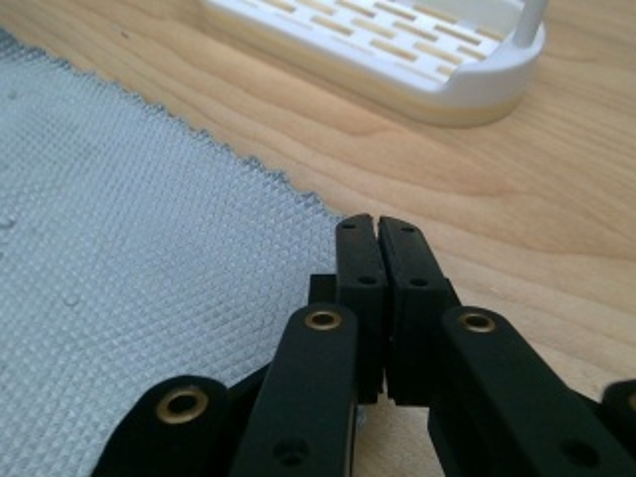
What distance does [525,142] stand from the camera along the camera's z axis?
0.16m

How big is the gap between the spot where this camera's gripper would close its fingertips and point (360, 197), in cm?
4.0

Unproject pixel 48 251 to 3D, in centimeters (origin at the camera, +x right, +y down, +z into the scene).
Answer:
(-8.3, 0.4, 13.7)

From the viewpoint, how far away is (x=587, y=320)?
0.390 ft

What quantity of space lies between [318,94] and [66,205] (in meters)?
0.10

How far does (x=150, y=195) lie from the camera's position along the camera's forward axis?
0.15m

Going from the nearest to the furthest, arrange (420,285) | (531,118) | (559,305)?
1. (420,285)
2. (559,305)
3. (531,118)

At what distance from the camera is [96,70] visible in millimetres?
193

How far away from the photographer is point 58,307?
0.412 ft

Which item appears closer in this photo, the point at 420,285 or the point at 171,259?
the point at 420,285

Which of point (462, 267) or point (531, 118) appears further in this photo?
point (531, 118)

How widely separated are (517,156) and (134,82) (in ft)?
0.52

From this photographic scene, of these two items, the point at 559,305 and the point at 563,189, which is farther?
the point at 563,189

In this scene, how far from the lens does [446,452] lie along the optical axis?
0.227 ft

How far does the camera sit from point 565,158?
0.509 ft

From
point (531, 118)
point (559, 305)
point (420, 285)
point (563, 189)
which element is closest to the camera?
point (420, 285)

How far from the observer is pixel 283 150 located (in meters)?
0.16

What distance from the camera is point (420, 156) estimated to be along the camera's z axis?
157 mm

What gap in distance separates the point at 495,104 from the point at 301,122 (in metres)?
0.07

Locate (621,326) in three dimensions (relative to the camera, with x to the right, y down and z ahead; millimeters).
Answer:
(86, 25, 117)

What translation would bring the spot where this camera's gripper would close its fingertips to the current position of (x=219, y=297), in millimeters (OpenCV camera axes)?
(-43, 10, 14)

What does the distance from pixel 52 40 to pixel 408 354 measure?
22.3 centimetres

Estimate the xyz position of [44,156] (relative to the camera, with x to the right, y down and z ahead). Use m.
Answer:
(-0.098, -0.030, 0.160)

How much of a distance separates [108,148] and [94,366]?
83mm

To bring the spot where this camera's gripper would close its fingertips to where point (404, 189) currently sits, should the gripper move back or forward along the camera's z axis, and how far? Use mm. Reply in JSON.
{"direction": "forward", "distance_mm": 36}

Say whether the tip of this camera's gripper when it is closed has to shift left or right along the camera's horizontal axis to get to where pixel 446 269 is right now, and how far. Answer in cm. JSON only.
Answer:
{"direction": "right", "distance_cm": 2.5}

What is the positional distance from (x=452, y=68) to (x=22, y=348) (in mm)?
170
